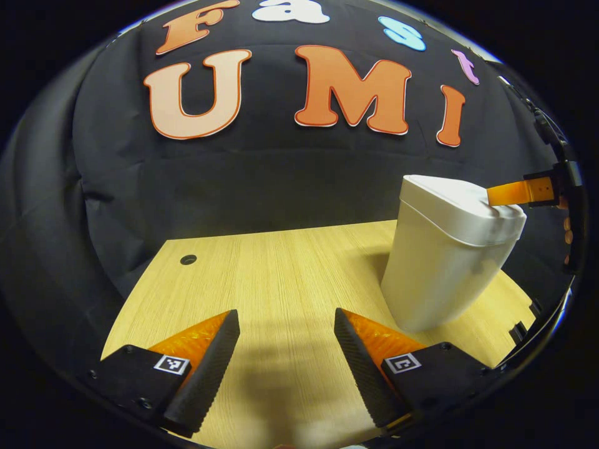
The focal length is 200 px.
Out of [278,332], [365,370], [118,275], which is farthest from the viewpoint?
[118,275]

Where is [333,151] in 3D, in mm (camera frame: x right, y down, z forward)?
(97, -229, 519)

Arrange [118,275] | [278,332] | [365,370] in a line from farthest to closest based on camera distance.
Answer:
[118,275] → [278,332] → [365,370]

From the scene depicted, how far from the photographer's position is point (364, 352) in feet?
0.264

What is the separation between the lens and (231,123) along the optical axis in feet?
1.372

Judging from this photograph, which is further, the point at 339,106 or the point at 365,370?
the point at 339,106

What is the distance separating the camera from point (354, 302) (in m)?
0.414

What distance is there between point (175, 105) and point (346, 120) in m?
0.454

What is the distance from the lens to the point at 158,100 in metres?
0.317

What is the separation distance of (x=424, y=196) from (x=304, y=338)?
1.155 feet

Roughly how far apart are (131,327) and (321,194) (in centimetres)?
65.7

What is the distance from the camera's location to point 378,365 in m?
0.067

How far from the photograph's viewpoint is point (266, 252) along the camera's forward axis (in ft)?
1.876

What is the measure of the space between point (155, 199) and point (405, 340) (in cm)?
65.0

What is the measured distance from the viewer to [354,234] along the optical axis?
0.665 m

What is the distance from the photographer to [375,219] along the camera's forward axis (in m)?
0.690

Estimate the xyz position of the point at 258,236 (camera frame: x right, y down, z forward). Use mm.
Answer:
(-135, 45, 640)

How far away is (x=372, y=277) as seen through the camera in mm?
490

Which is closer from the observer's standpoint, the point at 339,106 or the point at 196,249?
the point at 339,106

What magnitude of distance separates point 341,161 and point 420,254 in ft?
1.218

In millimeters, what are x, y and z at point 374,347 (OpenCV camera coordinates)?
(43, 75, 85)

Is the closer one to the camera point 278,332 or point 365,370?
point 365,370

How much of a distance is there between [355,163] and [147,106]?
2.051ft
